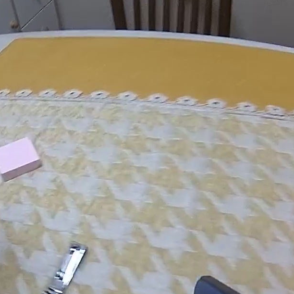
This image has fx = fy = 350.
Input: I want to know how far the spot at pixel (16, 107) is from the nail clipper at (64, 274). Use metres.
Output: It comes to 0.252 m.
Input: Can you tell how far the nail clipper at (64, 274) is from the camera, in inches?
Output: Approximately 9.8 in.
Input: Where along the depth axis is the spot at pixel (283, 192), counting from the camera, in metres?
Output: 0.312 m.
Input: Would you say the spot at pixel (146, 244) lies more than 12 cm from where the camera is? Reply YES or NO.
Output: YES
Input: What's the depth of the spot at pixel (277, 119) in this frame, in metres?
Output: 0.391 m.
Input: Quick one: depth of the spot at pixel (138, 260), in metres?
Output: 0.263 m, roughly.
